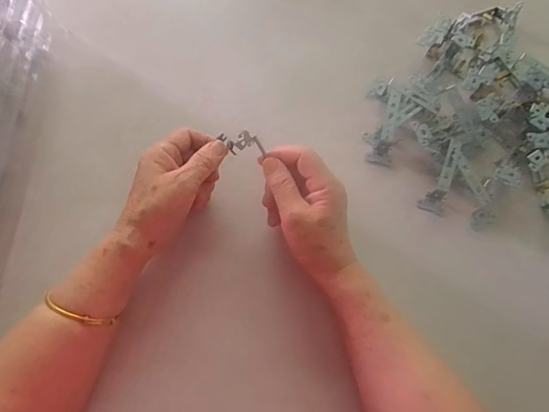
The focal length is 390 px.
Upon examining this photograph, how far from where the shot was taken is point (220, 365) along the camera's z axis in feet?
1.321

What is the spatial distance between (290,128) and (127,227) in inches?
8.74

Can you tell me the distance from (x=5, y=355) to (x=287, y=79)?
0.408m

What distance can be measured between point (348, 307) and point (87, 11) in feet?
1.650

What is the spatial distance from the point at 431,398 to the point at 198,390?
0.220m

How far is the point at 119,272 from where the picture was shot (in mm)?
357

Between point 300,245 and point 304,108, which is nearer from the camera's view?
point 300,245

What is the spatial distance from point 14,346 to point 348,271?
0.297 m

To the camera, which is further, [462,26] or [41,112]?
[462,26]

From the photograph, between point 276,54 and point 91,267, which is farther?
point 276,54

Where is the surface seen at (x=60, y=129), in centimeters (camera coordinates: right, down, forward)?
(-25.9, -9.2, 46.9)

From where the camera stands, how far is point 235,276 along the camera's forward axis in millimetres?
428

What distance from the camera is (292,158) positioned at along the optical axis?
14.86 inches

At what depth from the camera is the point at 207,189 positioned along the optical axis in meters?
0.419

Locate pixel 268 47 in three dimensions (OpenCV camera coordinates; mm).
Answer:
(-8, -209, 511)

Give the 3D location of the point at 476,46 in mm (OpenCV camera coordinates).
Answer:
(269, -213, 518)

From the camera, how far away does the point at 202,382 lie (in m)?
0.396

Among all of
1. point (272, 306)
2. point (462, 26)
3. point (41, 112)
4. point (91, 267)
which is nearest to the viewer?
point (91, 267)

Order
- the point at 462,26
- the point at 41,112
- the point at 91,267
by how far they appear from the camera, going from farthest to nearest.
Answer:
the point at 462,26 > the point at 41,112 > the point at 91,267

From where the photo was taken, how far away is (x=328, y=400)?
0.380 meters

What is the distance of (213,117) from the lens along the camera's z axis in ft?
1.581

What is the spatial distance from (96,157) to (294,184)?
0.846 ft

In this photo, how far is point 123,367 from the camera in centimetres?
38.1
